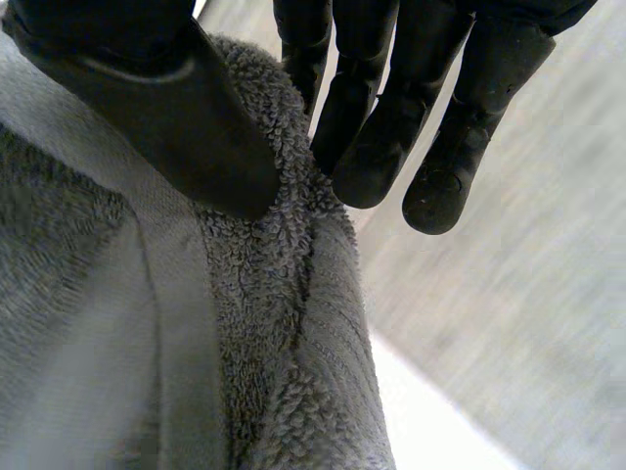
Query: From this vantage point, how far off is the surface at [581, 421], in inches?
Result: about 18.7 inches
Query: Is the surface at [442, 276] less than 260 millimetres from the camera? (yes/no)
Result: no
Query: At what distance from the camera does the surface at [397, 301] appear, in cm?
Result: about 59.4 centimetres
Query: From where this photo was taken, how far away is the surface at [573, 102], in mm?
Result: about 500 millimetres
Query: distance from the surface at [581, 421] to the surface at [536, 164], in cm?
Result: about 33.1 centimetres
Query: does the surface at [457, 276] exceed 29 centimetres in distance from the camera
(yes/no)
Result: yes
